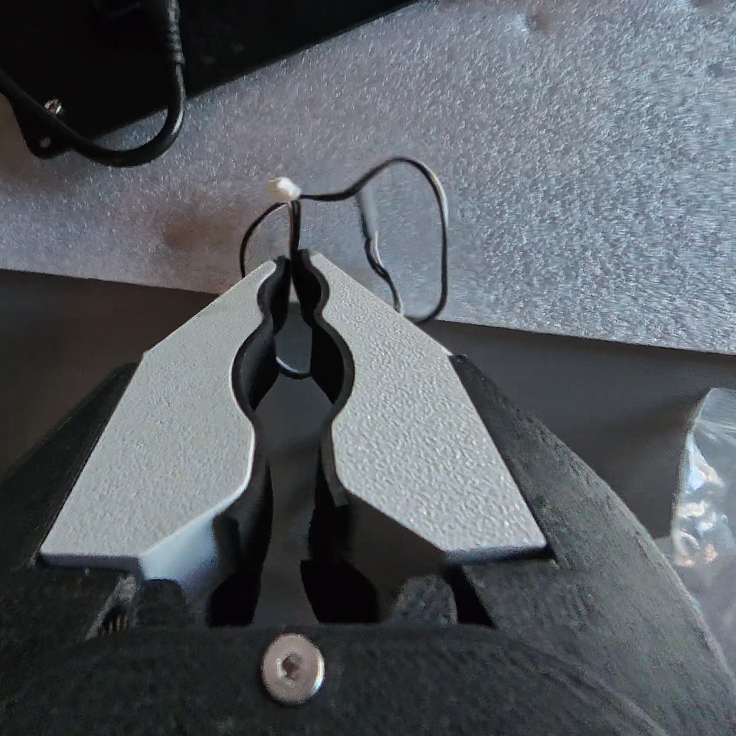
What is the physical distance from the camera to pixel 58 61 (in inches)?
5.58

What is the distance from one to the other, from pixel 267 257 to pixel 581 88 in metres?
0.116

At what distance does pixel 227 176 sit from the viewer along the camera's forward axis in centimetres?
15.4

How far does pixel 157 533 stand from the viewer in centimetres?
6.7

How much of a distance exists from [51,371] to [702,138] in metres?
0.217

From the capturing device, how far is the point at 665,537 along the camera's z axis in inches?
6.58

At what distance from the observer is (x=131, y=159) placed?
14.0 cm

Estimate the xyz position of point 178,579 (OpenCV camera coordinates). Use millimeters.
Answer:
(-25, 27, 68)

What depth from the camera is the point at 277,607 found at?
153 mm

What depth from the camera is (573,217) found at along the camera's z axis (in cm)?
16.8

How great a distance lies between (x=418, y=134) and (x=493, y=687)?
0.150m

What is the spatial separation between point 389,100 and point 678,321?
111 mm

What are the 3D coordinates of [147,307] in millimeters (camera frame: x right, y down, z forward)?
(-69, -19, 152)

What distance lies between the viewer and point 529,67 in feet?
0.554

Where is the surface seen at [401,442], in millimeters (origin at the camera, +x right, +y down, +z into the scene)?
(4, 11, 82)

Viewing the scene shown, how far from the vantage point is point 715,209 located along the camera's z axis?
6.83 inches

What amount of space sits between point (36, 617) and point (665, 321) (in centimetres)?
17.2
